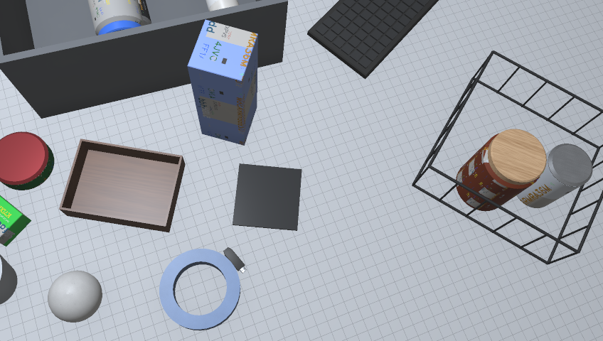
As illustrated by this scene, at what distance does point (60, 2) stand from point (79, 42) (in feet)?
0.868

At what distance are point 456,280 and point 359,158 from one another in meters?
0.243

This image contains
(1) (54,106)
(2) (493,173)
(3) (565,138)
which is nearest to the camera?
(2) (493,173)

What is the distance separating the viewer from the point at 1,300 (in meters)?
0.785

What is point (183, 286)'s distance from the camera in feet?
2.740

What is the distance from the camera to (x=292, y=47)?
0.985 metres

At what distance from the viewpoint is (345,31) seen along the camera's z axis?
0.984 m

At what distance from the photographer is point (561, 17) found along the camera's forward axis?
3.451 feet

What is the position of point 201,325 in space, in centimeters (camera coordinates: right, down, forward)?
(-14.0, 21.6, 79.6)

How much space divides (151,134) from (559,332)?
0.698m

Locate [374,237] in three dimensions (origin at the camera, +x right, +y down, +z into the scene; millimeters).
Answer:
(113, 104, 883)

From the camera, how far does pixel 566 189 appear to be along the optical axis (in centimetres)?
82.3

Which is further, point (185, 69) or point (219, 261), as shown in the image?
point (185, 69)

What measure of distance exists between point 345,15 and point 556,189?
45.0cm

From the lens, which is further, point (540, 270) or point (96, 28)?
point (540, 270)

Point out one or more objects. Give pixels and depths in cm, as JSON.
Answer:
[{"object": "tile", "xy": [267, 197], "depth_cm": 88.7}, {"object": "tray", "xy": [123, 185], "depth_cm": 87.6}, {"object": "box", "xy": [225, 81], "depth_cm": 72.6}]

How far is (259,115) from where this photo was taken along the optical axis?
937mm

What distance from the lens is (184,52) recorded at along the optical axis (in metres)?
0.856
